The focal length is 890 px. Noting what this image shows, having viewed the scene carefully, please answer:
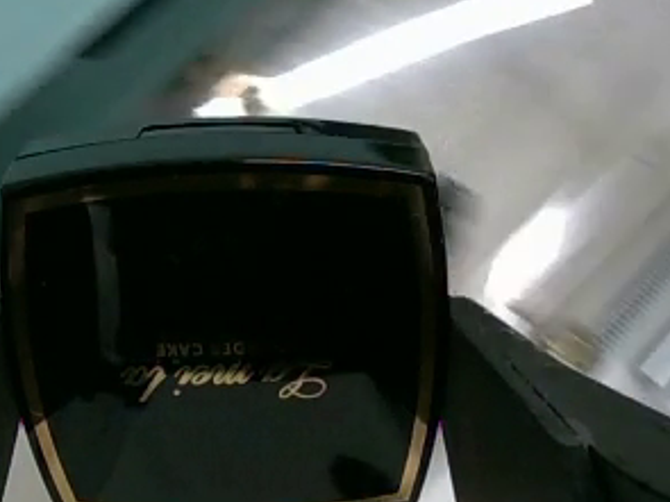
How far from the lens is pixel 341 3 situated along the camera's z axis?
1.280 ft

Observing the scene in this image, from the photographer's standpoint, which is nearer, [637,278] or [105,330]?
[105,330]

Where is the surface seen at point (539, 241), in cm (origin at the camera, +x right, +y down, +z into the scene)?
(8.7, -0.4, 38.5)

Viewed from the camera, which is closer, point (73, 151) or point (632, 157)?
point (73, 151)

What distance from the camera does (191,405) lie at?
0.440 ft

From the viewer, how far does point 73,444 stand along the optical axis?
0.444 feet

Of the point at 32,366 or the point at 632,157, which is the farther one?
the point at 632,157

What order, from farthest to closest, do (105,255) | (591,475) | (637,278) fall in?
(637,278), (105,255), (591,475)

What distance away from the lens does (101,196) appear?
12.1cm

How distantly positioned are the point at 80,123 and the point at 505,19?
0.656ft

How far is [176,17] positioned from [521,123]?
0.166 m

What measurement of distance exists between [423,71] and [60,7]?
0.664 feet

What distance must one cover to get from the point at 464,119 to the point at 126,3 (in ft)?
0.652

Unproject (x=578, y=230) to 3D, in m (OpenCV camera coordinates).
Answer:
(0.104, -0.009, 0.387)

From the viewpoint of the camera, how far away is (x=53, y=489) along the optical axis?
139 mm

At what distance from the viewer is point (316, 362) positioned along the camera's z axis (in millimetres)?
133

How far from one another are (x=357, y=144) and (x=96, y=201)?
38mm

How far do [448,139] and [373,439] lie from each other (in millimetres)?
263

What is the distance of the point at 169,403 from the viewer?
0.134 metres

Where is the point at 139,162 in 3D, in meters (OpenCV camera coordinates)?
(-0.027, -0.012, 0.120)

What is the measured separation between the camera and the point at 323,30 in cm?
38.8

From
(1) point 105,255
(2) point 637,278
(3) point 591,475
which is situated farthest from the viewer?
(2) point 637,278

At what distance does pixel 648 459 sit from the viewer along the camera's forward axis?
0.082m
